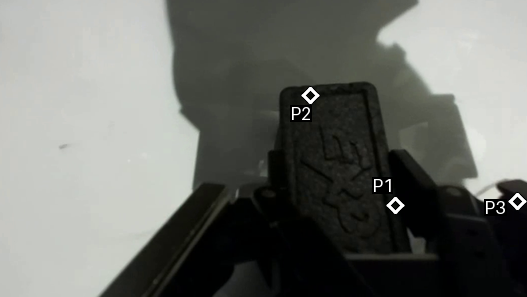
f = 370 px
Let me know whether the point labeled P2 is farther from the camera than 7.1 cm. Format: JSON {"estimate": true}
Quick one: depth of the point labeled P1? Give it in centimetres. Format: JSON {"estimate_cm": 14.7}
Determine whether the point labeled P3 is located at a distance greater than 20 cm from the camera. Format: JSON {"estimate": false}
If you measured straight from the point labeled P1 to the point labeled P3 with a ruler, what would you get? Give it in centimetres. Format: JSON {"estimate_cm": 4.3}
